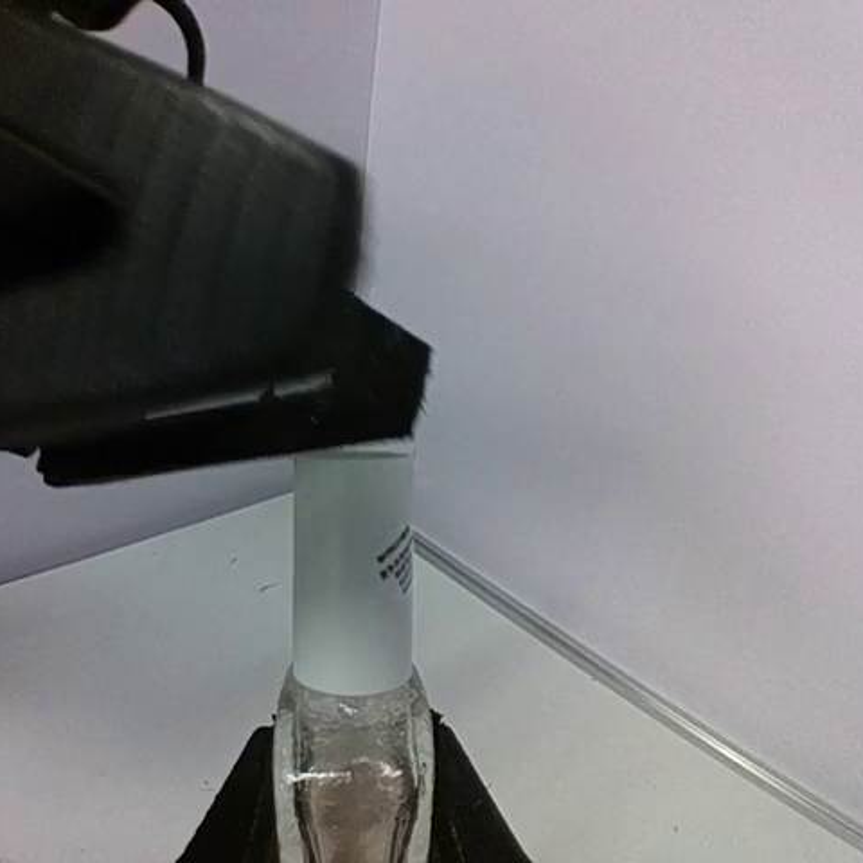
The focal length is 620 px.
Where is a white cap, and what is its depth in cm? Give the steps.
Position in the image: (355, 489)
Edges: (353, 448), (353, 694)
Apparent span = 694 - 448 = 246 px
Real span ≈ 3.2 cm
Distance = focal length · real span / apparent span = 620 · 3.2 / 246 = 8.1 cm
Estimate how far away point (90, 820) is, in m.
0.388
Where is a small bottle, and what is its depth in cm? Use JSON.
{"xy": [355, 720], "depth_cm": 7.5}
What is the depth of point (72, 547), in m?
0.712
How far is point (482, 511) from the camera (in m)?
0.729
